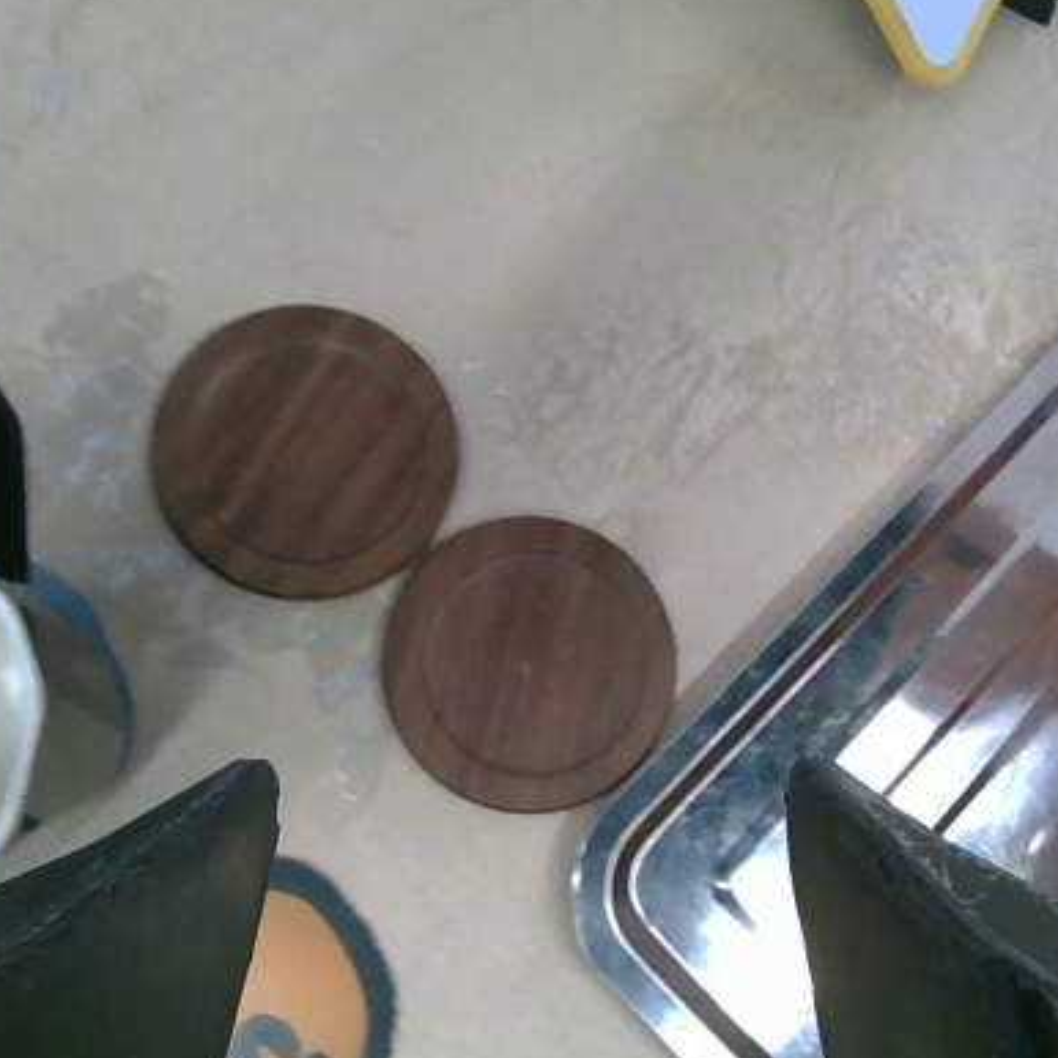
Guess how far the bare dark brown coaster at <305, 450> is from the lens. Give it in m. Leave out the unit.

0.320

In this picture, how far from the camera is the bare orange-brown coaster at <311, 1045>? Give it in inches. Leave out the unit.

12.0

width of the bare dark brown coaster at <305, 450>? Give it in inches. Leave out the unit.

3.5

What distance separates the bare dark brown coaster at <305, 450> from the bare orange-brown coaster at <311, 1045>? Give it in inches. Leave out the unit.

6.8

